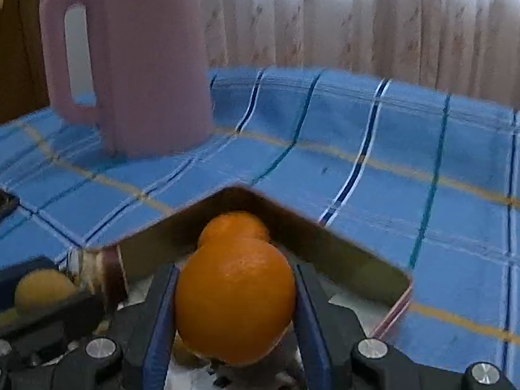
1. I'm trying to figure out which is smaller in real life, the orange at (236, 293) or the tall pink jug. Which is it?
the orange
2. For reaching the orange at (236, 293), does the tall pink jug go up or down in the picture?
down
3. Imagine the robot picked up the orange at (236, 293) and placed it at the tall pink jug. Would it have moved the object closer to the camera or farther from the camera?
farther
